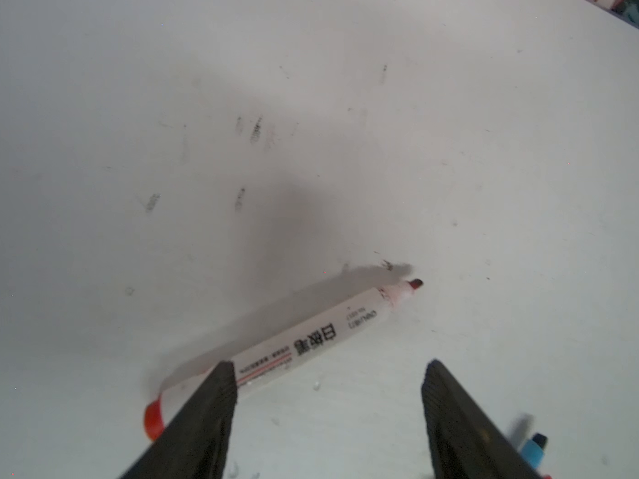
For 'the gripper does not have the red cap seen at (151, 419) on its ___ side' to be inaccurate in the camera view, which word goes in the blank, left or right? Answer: left
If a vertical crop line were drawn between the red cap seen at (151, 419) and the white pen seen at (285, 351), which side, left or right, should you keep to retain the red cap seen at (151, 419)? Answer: left
